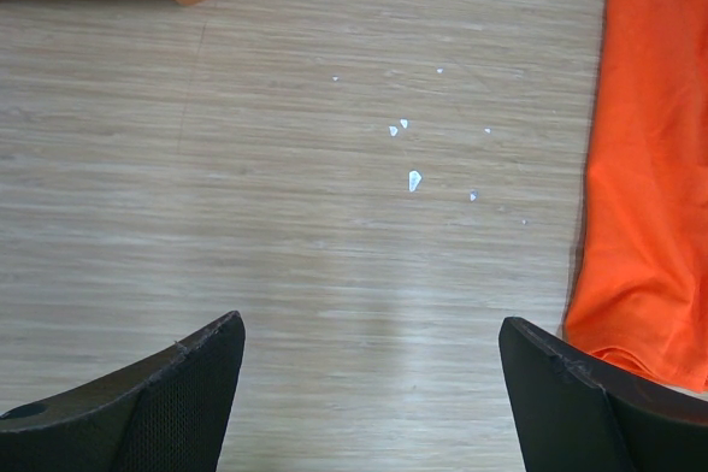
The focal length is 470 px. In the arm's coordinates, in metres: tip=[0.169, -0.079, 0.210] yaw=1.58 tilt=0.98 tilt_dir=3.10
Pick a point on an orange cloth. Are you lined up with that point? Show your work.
Orange cloth: pixel (670, 305)
Where the gripper would land if it went straight down: (357, 322)
Error right in the picture ≈ 0.235 m
Error up in the picture ≈ 0.012 m
Picture right, in the arm's axes = (cos(yaw), sin(yaw)) = (cos(1.58), sin(1.58)) = (-0.009, 1.000)
Picture up, in the arm's axes = (-sin(yaw), cos(yaw)) = (-1.000, -0.009)
Move = error right × picture right + error up × picture up = 0.235 × (-0.009, 1.000) + 0.012 × (-1.000, -0.009) = (-0.014, 0.235) m
Target = tip + move = (0.169, -0.079) + (-0.014, 0.235) = (0.155, 0.156) m
Length of the move = √((-0.014)² + 0.235²) = 0.235 m
Lined up (within 0.02 m)? 0.235 ≥ 0.02, so no
